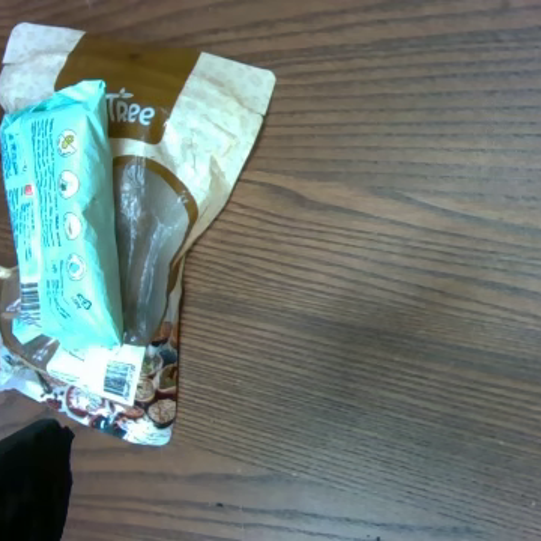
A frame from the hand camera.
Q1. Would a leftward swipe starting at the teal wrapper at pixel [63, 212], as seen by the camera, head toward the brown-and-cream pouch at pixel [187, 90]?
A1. no

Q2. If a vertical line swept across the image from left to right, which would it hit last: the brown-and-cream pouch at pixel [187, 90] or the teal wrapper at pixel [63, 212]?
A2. the brown-and-cream pouch

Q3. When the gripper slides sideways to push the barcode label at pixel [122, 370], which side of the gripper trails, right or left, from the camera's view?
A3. right

